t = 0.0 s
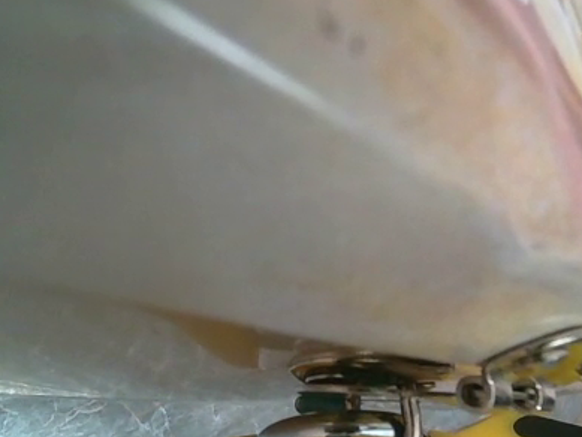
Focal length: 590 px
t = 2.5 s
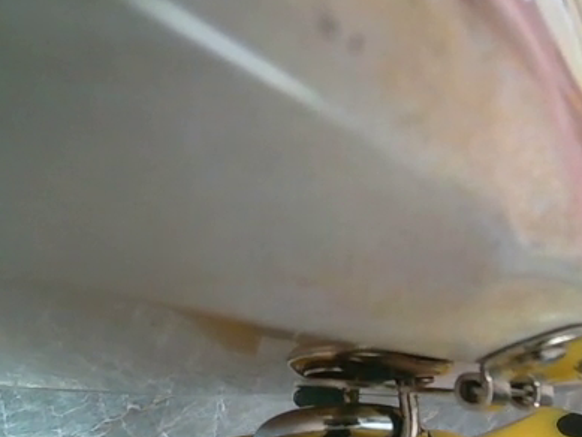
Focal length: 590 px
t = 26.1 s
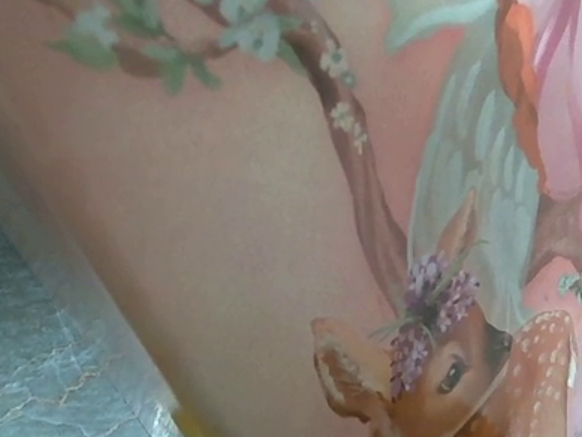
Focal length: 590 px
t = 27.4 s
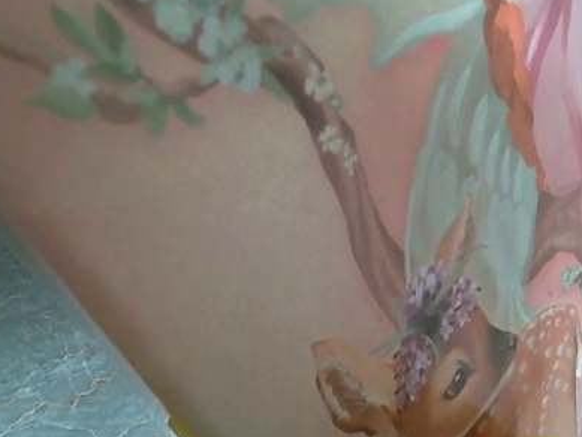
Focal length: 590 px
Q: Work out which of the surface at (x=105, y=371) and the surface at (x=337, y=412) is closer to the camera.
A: the surface at (x=337, y=412)
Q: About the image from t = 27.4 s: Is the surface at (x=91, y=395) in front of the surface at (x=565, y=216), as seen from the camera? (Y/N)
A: N
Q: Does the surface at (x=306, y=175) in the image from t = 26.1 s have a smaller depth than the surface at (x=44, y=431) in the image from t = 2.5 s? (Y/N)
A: Y
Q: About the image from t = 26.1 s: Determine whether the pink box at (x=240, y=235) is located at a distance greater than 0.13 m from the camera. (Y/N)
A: N
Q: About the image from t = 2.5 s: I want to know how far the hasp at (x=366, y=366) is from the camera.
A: 0.076 m
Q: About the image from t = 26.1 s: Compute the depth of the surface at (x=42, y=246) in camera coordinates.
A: 0.126 m
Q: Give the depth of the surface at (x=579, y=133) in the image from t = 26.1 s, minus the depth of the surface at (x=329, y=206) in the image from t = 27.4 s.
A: 0.022 m
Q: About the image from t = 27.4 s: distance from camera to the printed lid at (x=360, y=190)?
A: 0.066 m
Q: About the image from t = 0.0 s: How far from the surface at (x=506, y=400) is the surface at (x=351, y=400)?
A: 0.031 m
